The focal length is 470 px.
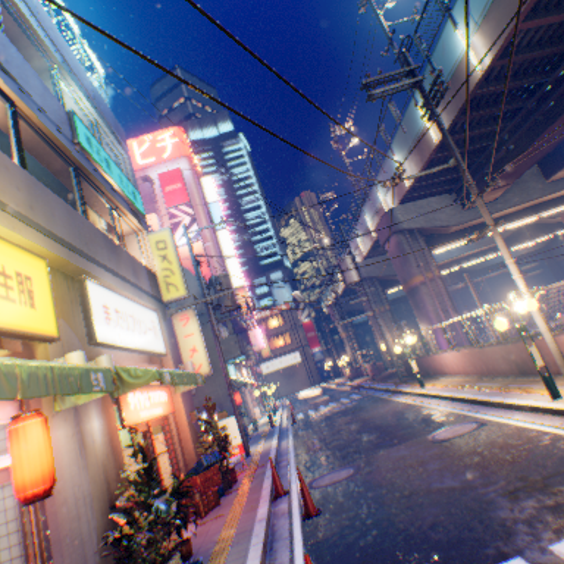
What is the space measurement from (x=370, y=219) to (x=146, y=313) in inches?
934

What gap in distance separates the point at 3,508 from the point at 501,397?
11.5 metres

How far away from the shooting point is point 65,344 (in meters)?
8.12

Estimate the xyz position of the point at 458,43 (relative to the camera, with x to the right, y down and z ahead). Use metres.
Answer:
(6.21, -8.41, 15.46)

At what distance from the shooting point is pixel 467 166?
81.6 feet

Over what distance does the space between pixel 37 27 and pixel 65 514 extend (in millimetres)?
10137

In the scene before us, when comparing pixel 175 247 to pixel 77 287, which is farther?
pixel 175 247

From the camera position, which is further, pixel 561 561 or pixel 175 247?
pixel 175 247

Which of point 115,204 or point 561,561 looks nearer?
point 561,561

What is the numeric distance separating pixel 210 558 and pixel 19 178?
6.93 m

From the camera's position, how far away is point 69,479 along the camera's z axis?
7153mm

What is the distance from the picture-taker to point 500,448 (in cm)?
958

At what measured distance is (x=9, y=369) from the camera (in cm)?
438

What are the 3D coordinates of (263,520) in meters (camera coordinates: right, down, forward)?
(-0.36, 4.38, 9.66)

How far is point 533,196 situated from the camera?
27510 millimetres

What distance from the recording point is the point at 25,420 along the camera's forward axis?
5.86 meters

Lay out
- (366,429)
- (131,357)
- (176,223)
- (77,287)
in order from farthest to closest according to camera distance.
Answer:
1. (176,223)
2. (366,429)
3. (131,357)
4. (77,287)

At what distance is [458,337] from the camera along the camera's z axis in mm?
26732

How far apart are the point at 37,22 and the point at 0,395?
33.1 feet

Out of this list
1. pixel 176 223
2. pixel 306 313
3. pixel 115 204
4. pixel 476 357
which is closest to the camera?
pixel 115 204

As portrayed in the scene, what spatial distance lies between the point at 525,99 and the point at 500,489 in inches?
642

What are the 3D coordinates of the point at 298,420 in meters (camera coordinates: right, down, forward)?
(0.95, 7.70, 28.66)

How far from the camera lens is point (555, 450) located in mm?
8390
